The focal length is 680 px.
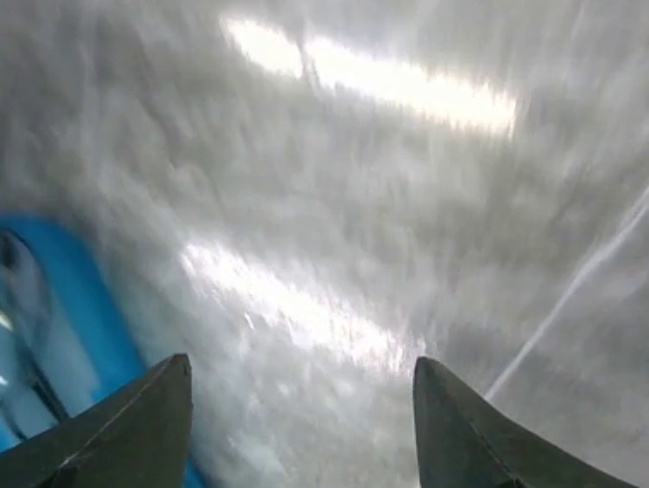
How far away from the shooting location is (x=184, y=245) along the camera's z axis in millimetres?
232

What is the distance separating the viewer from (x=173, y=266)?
23.5 cm

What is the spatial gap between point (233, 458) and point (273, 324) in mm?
55

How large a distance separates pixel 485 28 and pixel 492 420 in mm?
112

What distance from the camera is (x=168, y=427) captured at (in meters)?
0.124

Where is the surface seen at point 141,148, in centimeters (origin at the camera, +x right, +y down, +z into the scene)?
(-6.3, -3.3, 23.3)

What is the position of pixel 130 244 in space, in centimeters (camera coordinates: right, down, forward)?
(-7.0, 0.0, 24.2)

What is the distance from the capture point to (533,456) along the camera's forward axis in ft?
0.287

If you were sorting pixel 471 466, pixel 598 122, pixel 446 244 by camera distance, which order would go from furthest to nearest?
pixel 446 244 > pixel 598 122 > pixel 471 466

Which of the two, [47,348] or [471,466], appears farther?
[47,348]

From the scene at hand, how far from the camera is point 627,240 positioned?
168 mm

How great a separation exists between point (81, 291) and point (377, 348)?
10.7cm

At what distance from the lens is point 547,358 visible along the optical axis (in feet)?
0.596

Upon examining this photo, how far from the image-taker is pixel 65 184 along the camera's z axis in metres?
0.252

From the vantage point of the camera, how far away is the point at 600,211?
0.559 ft

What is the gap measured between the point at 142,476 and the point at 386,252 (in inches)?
4.28

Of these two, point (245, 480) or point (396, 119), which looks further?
point (245, 480)

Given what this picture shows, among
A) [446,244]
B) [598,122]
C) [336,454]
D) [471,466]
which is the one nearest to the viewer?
[471,466]

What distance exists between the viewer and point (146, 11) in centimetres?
22.4

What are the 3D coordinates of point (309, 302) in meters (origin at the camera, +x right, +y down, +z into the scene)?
(-0.005, 0.019, 0.213)

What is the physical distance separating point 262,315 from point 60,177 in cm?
9.7

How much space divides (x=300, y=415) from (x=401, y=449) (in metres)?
0.036

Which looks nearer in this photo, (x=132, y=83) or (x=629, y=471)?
(x=629, y=471)
